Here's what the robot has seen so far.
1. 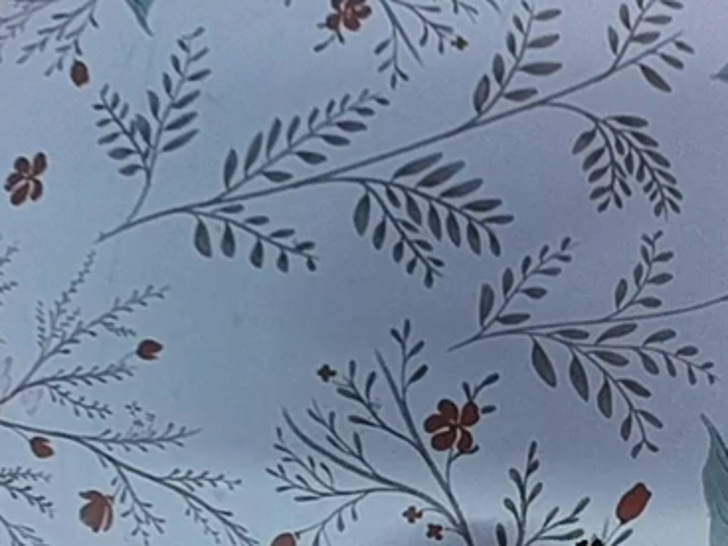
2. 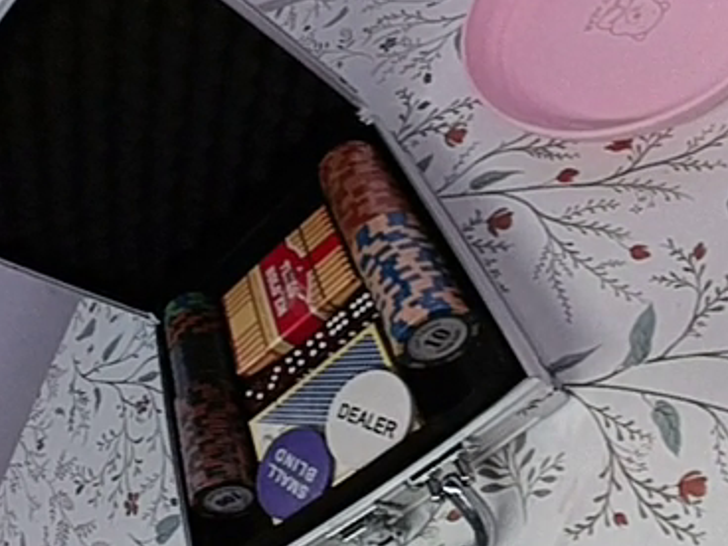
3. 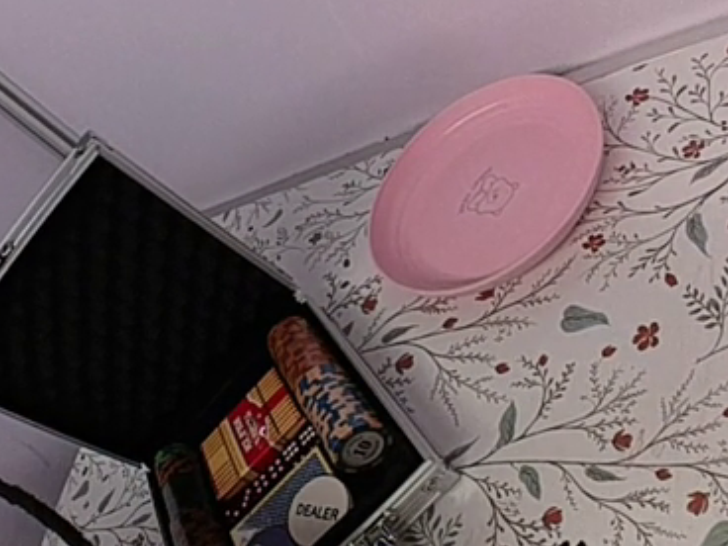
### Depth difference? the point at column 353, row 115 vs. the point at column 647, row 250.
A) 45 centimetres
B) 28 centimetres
B)

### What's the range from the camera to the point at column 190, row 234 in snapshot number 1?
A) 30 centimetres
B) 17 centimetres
B)

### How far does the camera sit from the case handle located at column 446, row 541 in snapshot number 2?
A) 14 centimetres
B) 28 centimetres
B)

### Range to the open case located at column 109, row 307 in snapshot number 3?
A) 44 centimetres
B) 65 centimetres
A)

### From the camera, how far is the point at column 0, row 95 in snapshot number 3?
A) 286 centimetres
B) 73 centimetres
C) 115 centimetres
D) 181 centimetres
B)

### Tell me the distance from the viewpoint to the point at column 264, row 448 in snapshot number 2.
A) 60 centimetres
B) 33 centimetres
B)

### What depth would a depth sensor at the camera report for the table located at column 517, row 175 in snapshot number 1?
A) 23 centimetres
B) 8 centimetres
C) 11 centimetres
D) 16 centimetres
D)

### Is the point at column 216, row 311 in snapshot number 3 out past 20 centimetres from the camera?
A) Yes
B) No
A)

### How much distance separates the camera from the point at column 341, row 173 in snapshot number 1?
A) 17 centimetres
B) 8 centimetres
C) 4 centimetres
A)

